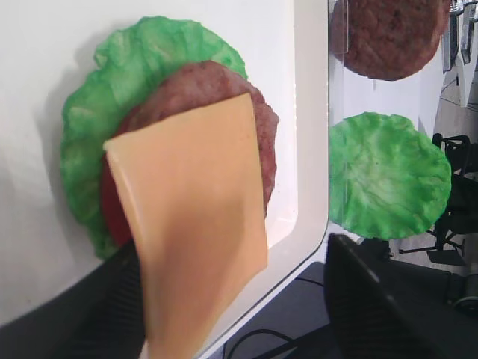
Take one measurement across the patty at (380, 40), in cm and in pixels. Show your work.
Physical size ≈ 8.0 cm
Edges: (331, 40), (440, 40)
Size in pixels = 440 − 331 = 109 px
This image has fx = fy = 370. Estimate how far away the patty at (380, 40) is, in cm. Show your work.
Depth = focal length × physical size / size in pixels = 370 × 8.0 / 109 = 27.2 cm
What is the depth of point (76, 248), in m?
0.155
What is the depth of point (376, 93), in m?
0.455
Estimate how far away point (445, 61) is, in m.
1.063
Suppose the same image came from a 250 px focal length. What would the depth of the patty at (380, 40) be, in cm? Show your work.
Depth = focal length × physical size / size in pixels = 250 × 8.0 / 109 = 18.3 cm
